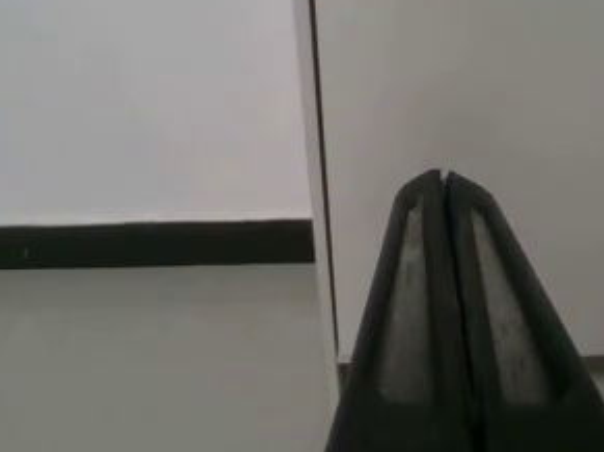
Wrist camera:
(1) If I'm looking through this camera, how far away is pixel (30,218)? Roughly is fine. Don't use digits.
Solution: eighty-nine centimetres
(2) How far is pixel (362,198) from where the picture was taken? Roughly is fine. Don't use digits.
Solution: forty-eight centimetres
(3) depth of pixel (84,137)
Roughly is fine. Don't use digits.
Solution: eighty-one centimetres
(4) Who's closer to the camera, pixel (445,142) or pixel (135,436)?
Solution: pixel (445,142)
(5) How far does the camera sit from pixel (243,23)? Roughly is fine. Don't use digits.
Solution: seventy centimetres
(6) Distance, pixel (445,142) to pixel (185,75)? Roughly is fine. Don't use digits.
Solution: thirty-eight centimetres
